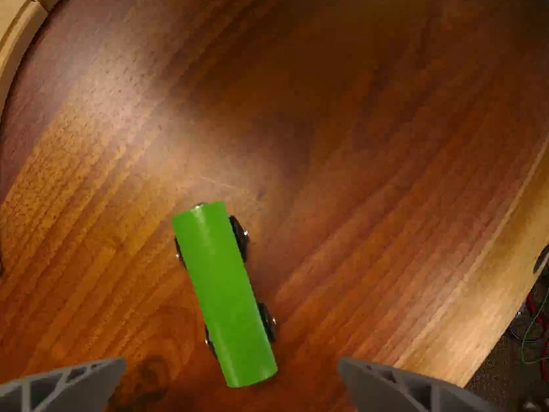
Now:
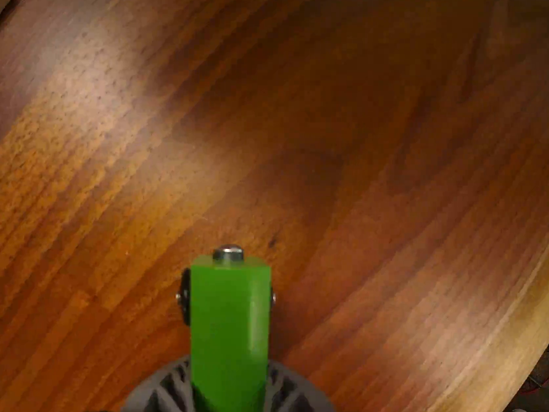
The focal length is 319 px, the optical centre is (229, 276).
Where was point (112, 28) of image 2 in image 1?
[126, 38]
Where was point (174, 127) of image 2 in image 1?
[177, 109]
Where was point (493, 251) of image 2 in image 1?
[460, 195]
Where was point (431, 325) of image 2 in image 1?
[405, 262]
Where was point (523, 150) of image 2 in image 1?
[484, 106]
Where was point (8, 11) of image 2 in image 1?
[44, 28]
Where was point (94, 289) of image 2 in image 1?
[120, 238]
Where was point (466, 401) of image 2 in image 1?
[452, 335]
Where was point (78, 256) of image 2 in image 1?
[107, 213]
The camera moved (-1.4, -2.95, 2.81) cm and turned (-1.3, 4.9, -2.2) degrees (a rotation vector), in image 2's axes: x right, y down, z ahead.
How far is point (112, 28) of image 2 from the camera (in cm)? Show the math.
In image 1: (126, 38)
Lens distortion: too large to triangulate
Estimated depth ≈ 11.0 cm
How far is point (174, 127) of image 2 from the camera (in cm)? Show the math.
In image 1: (177, 109)
Lens distortion: too large to triangulate
Estimated depth ≈ 11.7 cm
